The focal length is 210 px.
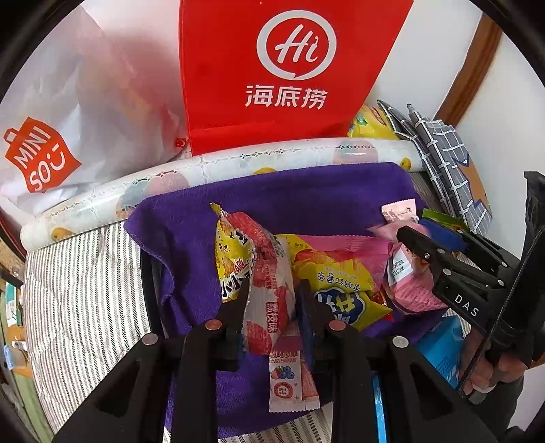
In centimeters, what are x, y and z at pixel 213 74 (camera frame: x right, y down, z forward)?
(-6.1, -15.2, 15.3)

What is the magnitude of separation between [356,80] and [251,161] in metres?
0.166

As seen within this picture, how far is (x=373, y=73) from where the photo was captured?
0.181 metres

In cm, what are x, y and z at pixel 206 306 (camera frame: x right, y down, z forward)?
(-5.9, 6.3, 16.2)

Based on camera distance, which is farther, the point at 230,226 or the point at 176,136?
the point at 176,136

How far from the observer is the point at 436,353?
0.376 ft

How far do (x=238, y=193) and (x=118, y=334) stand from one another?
0.186m

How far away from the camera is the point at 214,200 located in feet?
0.642

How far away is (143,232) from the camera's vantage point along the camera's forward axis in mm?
152

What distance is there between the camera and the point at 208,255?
18.5 cm

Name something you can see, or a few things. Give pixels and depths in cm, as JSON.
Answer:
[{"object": "purple towel", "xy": [290, 191], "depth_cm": 22.7}, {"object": "pink packet", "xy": [409, 286], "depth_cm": 15.2}, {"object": "yellow chip packet", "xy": [341, 290], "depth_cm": 11.8}, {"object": "red-and-white snack packet", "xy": [268, 293], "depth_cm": 9.1}]

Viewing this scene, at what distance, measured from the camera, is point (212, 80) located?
0.159 meters

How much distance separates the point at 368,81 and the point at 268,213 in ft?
0.687

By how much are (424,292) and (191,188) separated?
0.234 metres

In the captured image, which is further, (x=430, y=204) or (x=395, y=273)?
(x=430, y=204)

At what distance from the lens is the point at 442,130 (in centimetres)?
34.8

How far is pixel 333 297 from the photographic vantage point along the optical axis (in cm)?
11.7

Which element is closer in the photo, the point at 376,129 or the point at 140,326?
the point at 140,326
